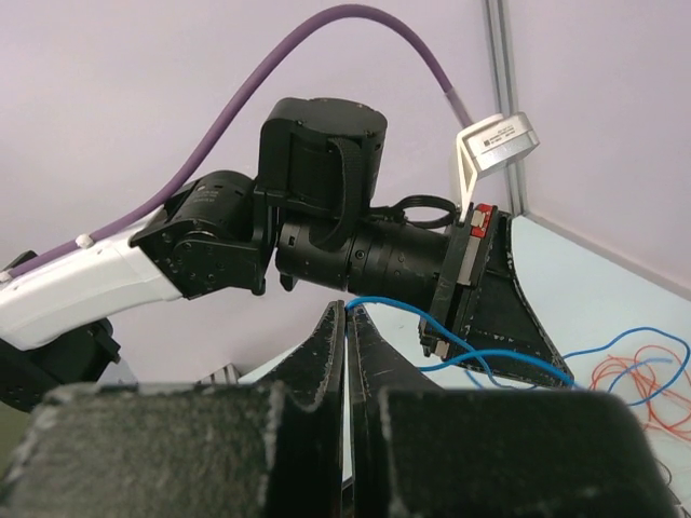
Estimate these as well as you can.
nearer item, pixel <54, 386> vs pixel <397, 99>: Pixel <54, 386>.
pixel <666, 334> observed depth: 0.614 m.
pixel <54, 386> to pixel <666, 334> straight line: 0.765 m.
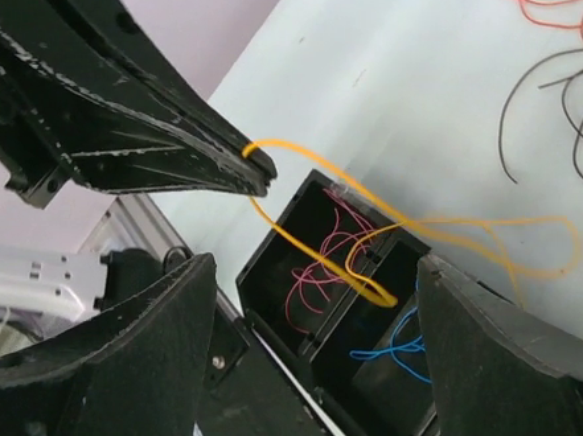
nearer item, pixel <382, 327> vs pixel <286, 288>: Pixel <382, 327>.
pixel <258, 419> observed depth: 0.551 m.
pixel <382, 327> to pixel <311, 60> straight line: 0.389 m.
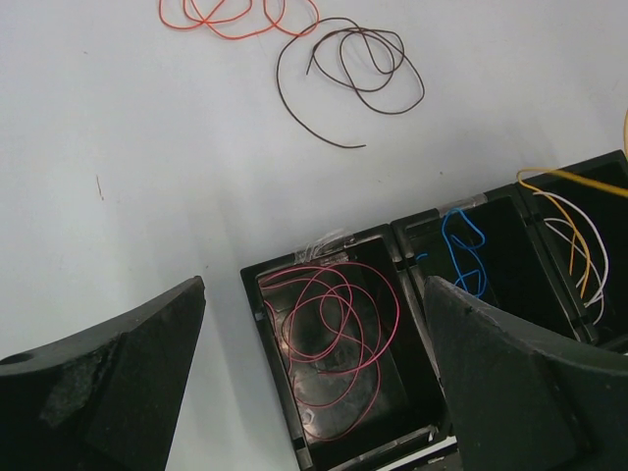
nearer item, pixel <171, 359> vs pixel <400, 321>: Pixel <171, 359>.
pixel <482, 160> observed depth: 0.417 m.
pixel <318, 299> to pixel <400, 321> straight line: 0.080 m.
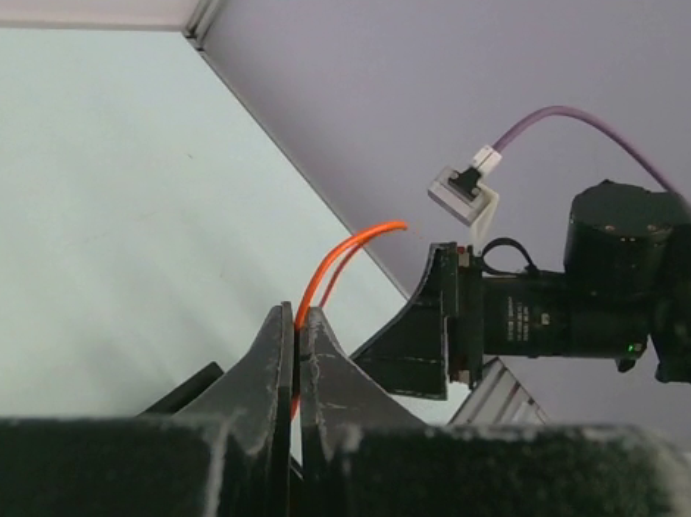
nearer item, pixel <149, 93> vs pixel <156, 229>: Pixel <156, 229>.
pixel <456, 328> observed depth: 0.377 m.
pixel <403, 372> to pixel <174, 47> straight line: 0.703 m.
